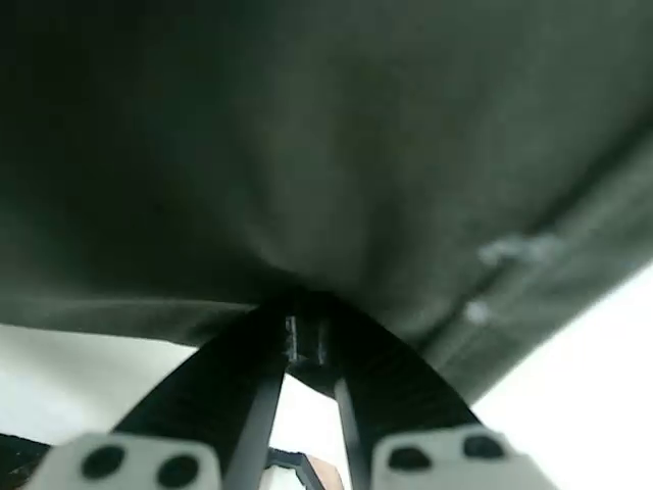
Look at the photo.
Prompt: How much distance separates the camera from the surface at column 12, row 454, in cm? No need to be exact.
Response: About 22 centimetres

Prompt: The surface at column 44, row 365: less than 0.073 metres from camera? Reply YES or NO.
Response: NO

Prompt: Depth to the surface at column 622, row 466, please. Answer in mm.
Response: About 176 millimetres

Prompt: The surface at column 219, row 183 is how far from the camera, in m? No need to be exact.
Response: About 0.12 metres

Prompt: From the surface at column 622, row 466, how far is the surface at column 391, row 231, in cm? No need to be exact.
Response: About 14 centimetres

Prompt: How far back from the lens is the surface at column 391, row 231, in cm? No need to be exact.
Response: About 13 centimetres

